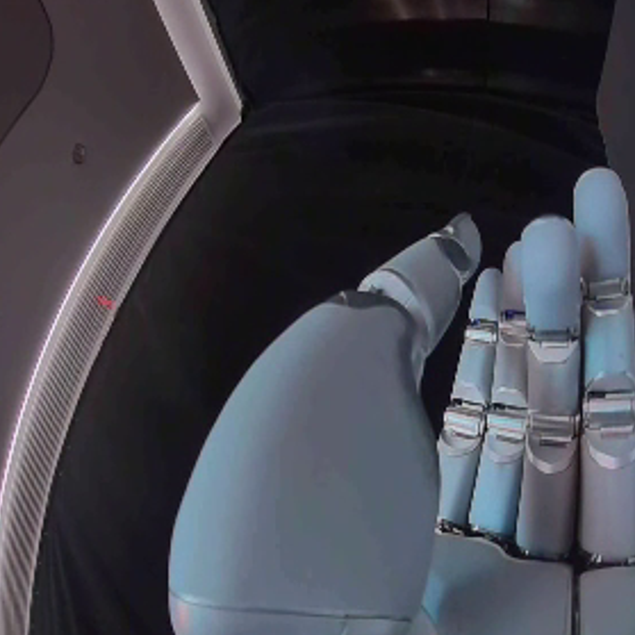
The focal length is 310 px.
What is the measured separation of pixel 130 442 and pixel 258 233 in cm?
70.6

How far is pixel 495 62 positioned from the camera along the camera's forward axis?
32.20 inches

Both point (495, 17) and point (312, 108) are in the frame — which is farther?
point (312, 108)

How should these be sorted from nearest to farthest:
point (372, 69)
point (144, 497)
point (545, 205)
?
point (545, 205) < point (144, 497) < point (372, 69)

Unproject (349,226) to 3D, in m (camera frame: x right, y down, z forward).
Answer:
(0.086, -0.209, 0.884)

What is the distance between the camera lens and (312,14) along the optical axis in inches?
41.91

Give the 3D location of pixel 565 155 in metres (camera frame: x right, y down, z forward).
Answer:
(0.696, -0.413, 0.675)

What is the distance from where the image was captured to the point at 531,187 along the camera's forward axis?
26.89 inches

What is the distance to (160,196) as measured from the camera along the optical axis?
1.400 m

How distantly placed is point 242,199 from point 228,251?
206 mm

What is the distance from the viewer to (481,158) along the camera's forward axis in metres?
0.790

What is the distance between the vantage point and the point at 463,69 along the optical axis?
2.970ft

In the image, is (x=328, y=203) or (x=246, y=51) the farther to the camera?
(x=246, y=51)

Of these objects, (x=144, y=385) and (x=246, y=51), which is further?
(x=246, y=51)

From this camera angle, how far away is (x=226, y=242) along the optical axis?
1111 millimetres

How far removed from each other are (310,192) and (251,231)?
22.7 cm

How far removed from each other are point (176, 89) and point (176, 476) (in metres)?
1.391

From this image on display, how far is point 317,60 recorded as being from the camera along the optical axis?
3.958 ft

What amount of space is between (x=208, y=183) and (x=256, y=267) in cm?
62.0

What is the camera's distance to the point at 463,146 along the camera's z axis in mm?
836

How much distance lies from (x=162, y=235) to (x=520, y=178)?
56.09 inches

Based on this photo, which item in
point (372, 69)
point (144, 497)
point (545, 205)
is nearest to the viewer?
point (545, 205)

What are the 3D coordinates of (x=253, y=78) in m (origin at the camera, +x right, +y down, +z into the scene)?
(-0.371, -0.955, 1.441)
